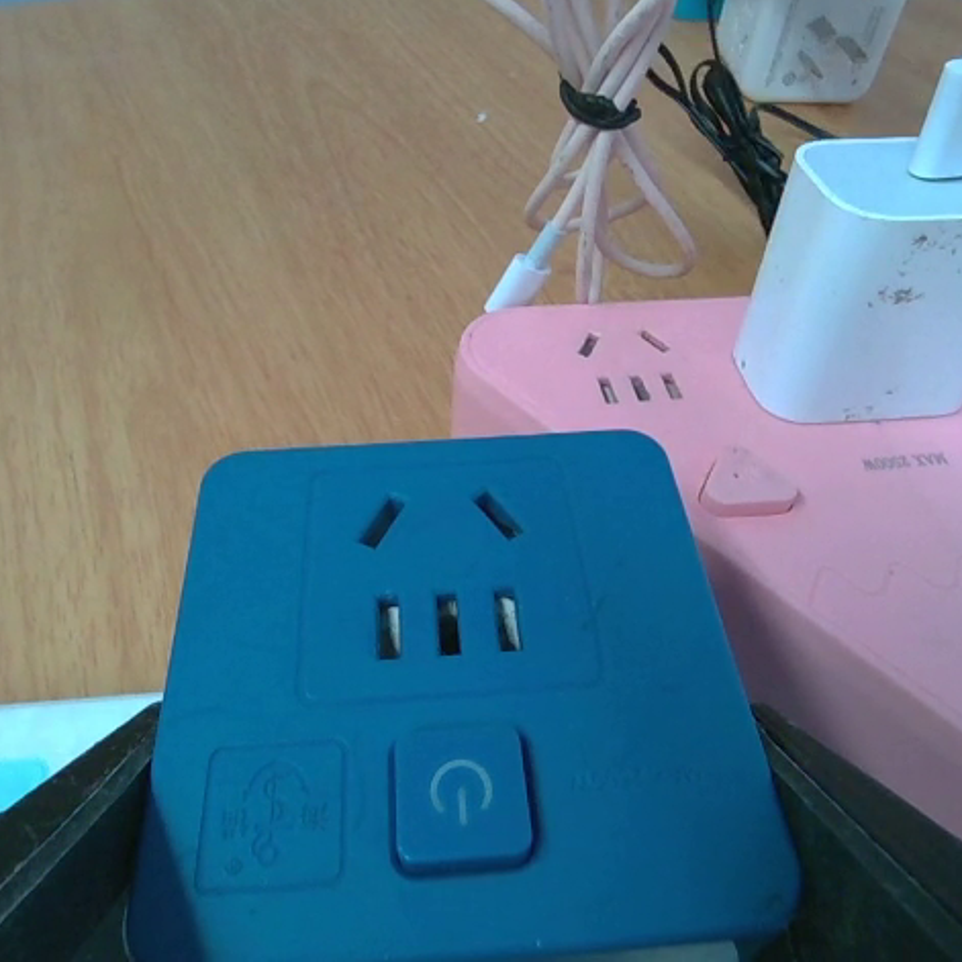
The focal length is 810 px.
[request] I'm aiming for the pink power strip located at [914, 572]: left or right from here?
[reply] Right.
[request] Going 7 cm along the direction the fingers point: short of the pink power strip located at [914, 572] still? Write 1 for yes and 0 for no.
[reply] 0
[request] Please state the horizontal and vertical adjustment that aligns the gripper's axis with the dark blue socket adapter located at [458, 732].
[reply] Left: 0.0 cm; up: 1.6 cm.
